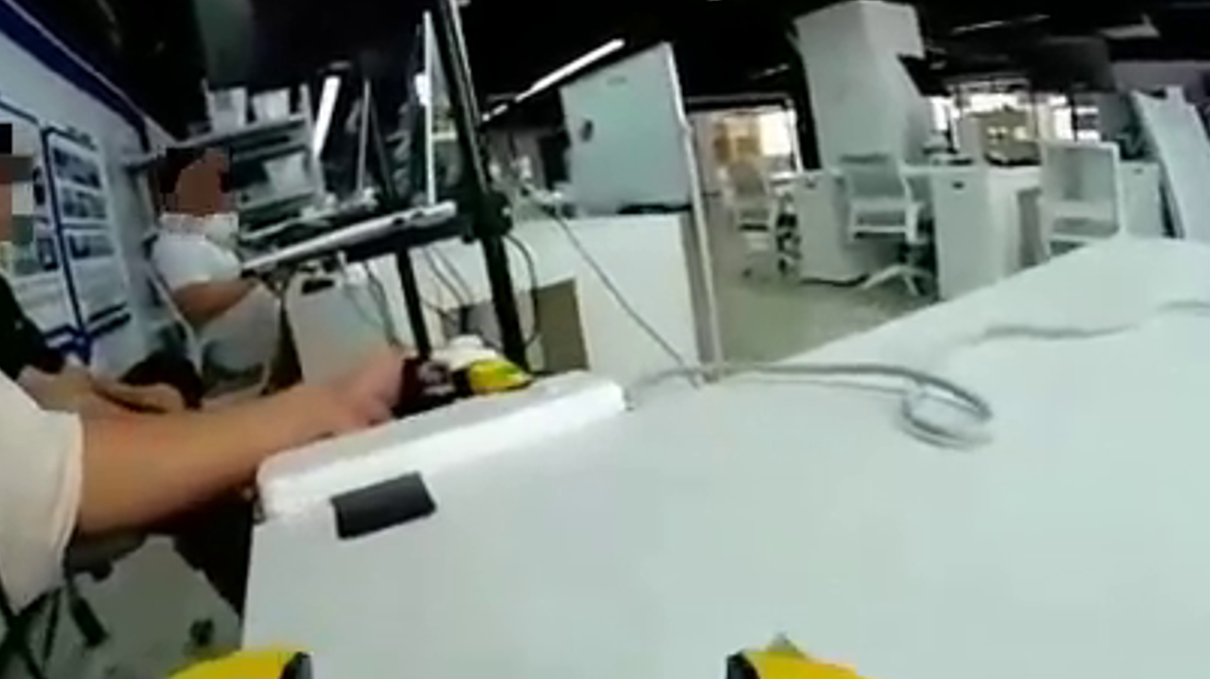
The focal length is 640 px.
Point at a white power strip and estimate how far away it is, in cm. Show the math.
Pixel: (475, 430)
Opposite edges: (260, 494), (618, 389)
Span in the image = sqrt((618 - 260)^2 + (494 - 389)^2) = 373 px
Physical span ≈ 22.0 cm
Distance = focal length * physical span / span in the image = 640 * 22.0 / 373 = 37.7 cm
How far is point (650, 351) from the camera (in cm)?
195.8
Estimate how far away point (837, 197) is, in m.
3.576
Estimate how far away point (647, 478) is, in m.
0.293
